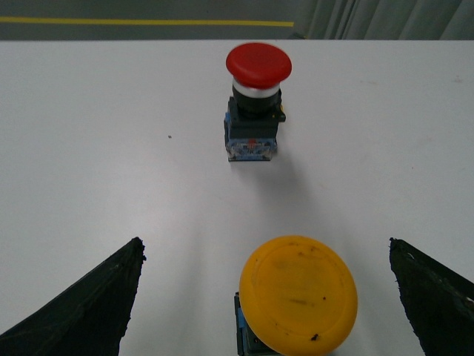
If y grows downward from the top of the photo, does the red cap located at (259, 66) have a smaller y than the yellow button located at (298, 293)?
Yes

Comparing closeness to the camera, which of these claims is a mistake: the red cap located at (259, 66) is nearer or the yellow button located at (298, 293) is nearer?
The red cap is nearer

After exchanging the positions of the red cap located at (259, 66) and the yellow button located at (298, 293), would the camera see the yellow button located at (298, 293) as the nearer of the two?
No

